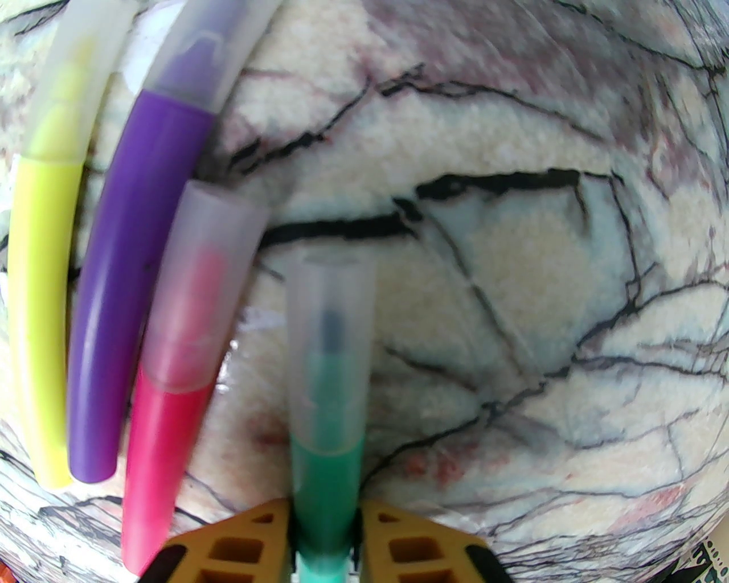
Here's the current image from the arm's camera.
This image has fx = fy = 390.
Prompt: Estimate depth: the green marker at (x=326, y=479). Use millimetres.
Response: 72 millimetres

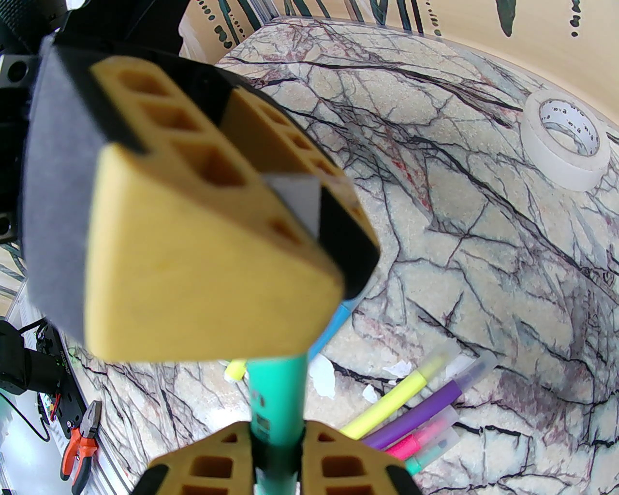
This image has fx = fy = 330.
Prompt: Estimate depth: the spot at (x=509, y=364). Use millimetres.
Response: 188 millimetres

